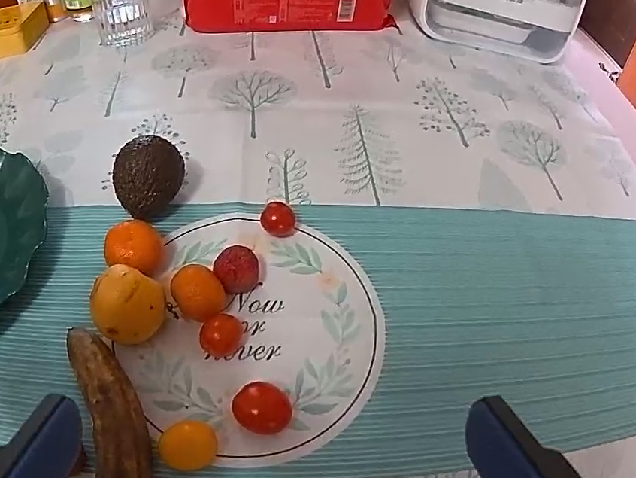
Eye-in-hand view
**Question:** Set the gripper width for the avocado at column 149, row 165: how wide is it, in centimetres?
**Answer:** 6.4 cm

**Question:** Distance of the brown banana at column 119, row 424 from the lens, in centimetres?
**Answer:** 25.5 cm

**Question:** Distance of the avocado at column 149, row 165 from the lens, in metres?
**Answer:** 0.349 m

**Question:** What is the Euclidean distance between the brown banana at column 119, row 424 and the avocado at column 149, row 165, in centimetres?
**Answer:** 19.8 cm

